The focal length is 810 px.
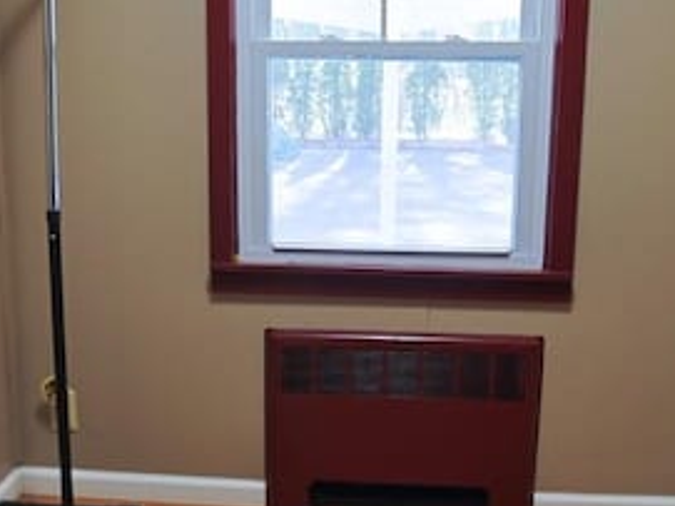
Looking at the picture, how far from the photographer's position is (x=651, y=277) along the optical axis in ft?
7.78

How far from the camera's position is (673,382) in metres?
2.43

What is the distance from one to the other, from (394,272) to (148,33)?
0.99 meters

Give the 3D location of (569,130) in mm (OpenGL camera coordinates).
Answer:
(640, 340, -2296)

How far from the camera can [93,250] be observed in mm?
2424

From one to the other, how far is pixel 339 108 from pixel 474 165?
0.43m

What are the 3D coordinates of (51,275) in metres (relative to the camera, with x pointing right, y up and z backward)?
(-0.80, -0.06, -2.24)

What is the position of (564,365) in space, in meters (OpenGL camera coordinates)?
(0.66, -0.33, -2.43)

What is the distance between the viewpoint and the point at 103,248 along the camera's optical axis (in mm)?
2421

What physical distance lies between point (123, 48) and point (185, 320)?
2.68 ft

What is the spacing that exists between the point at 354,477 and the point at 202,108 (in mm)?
1194

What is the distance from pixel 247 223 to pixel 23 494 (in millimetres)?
1132

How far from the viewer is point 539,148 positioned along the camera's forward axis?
2375 mm

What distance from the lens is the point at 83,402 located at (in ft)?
8.22

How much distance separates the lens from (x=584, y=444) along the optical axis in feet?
8.09

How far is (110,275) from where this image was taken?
2.44 metres

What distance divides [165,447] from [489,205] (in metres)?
1.24

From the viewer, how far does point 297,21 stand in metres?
2.37
